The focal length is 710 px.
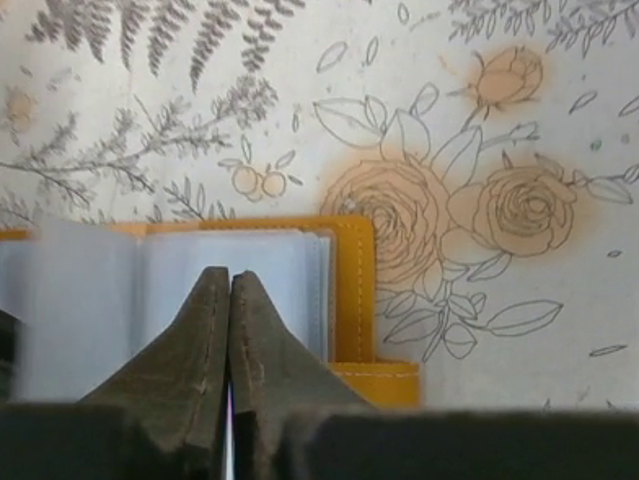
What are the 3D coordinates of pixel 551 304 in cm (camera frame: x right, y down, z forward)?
(6.3, 1.7, 20.5)

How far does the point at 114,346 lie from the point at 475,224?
117 mm

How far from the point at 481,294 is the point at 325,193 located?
56 mm

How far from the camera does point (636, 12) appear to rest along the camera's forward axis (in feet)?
0.677

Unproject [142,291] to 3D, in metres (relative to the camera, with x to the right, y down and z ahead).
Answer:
(-0.061, 0.017, 0.236)

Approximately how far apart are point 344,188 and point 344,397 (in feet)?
0.480

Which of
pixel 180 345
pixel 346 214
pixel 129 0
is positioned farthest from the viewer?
pixel 129 0

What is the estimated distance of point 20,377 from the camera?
0.617 feet

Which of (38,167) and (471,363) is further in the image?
(38,167)

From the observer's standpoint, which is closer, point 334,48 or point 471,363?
point 471,363

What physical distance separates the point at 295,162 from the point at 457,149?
0.051 metres

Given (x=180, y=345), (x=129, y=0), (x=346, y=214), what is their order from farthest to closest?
(x=129, y=0) > (x=346, y=214) > (x=180, y=345)

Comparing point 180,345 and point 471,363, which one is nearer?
point 180,345

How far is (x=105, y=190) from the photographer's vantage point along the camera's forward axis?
251mm

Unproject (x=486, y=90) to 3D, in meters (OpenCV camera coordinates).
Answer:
(0.049, -0.045, 0.216)

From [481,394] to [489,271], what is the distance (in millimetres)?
34

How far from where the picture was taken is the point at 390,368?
0.202m

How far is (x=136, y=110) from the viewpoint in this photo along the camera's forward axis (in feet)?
0.823

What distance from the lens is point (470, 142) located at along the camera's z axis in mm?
216

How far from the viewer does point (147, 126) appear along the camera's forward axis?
249 millimetres

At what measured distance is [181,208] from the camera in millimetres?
241

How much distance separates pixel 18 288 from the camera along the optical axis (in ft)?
0.807
